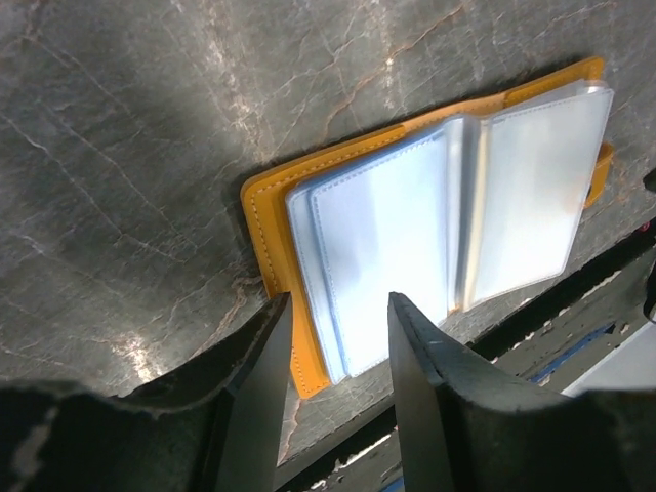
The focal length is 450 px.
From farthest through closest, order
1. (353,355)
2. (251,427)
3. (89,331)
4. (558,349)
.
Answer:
(558,349) > (353,355) > (89,331) > (251,427)

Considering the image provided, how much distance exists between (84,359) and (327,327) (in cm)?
7.8

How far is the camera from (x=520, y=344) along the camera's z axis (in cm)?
28.4

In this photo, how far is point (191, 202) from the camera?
124 mm

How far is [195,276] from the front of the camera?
136 millimetres

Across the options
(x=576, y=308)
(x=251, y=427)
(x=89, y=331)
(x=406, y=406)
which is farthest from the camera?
(x=576, y=308)

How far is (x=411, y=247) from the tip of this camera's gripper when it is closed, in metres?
0.04

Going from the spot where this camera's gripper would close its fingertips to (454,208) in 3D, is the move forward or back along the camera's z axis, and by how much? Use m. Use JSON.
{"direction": "forward", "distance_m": 0.020}

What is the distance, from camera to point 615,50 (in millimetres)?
186

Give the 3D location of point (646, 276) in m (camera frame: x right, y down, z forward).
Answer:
(0.257, 0.024, 0.345)

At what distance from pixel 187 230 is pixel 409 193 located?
0.240 feet

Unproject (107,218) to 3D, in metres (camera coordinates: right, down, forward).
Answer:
(-0.056, -0.007, 0.115)

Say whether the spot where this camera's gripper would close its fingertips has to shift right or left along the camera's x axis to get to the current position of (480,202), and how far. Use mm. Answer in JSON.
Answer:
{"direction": "right", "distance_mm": 55}

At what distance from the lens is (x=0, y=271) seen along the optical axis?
0.11m

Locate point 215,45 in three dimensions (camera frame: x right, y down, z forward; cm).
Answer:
(-2.7, -4.8, 10.8)

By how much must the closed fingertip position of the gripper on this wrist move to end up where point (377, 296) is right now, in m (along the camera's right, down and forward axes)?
(0.015, 0.000, 0.020)

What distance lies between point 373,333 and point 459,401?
117 mm

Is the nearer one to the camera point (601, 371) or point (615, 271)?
point (615, 271)

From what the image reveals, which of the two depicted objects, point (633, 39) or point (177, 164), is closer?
point (177, 164)

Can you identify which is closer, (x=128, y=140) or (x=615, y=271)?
(x=128, y=140)

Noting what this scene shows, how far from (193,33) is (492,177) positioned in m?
0.12

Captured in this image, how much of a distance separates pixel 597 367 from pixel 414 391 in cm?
38.1

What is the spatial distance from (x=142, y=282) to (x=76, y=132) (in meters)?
0.04

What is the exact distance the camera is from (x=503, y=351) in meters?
0.28

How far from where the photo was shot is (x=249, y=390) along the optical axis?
79mm

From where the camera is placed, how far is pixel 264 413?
93 mm

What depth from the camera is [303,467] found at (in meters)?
0.23
